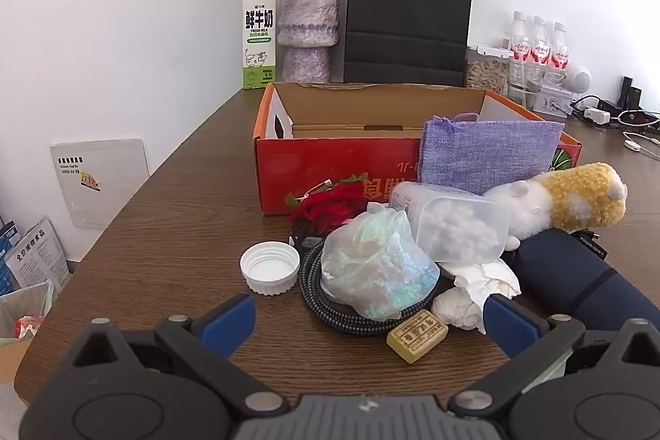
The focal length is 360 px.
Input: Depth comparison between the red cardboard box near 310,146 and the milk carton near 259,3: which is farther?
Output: the milk carton
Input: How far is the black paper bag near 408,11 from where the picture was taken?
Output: 65 cm
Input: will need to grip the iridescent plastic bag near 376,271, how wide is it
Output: 5 cm
